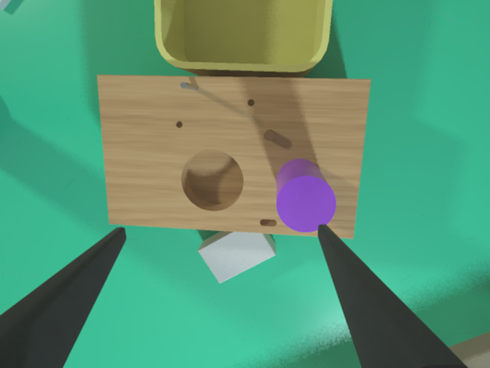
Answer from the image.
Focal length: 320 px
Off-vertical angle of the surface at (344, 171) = 90°
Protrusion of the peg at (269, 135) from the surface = 1 cm
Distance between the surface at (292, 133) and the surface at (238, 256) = 14 cm
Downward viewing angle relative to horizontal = 75°
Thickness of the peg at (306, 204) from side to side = 3 cm
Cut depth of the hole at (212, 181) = 2 cm
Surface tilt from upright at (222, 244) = 90°
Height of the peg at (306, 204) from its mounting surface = 6 cm
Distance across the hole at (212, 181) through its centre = 5 cm
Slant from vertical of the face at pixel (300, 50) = 90°
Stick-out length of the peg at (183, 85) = 3 cm
